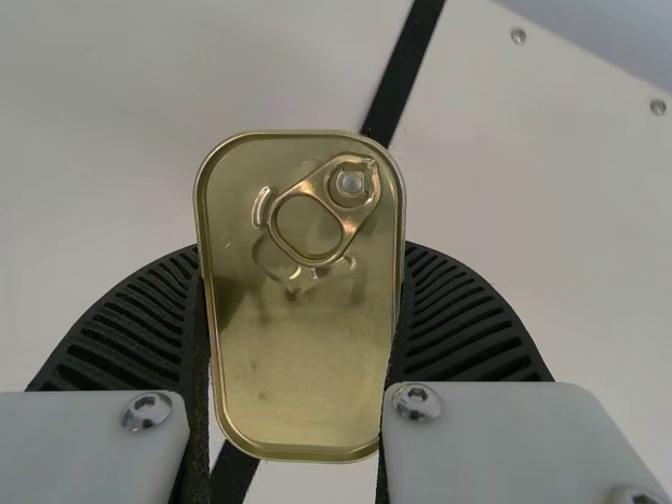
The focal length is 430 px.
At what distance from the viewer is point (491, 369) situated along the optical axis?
76mm

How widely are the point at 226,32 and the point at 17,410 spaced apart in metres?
0.296

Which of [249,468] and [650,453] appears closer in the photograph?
[249,468]

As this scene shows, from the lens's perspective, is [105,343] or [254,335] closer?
[105,343]

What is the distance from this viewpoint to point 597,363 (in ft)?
1.012

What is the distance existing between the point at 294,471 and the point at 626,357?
254mm

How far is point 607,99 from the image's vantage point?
34.8cm

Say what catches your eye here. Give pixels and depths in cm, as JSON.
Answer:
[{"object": "strip", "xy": [408, 60], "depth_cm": 31.8}]

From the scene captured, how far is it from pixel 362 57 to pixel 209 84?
11.3 cm

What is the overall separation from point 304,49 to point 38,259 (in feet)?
0.732

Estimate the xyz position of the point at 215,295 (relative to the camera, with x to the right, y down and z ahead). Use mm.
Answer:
(-30, 11, 106)

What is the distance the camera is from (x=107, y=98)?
0.273m

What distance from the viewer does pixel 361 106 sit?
0.306 meters

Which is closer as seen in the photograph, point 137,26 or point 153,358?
point 153,358

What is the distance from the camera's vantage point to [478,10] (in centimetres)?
33.7

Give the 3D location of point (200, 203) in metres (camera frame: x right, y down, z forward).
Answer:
(-0.033, -0.012, 0.102)

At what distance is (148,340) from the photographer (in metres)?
0.083

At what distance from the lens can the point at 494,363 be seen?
0.077 metres
